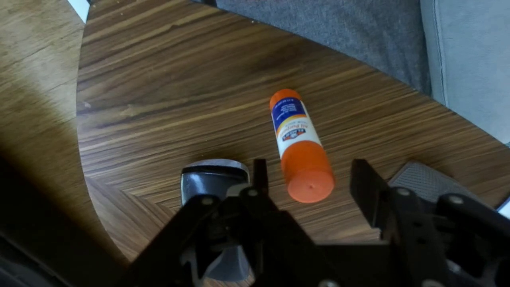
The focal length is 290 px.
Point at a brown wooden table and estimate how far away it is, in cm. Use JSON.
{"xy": [171, 79], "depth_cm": 22.4}
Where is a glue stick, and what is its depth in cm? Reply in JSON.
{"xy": [295, 131], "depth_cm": 17.6}
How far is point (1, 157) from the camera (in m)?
1.250
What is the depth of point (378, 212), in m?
0.133
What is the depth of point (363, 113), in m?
0.252
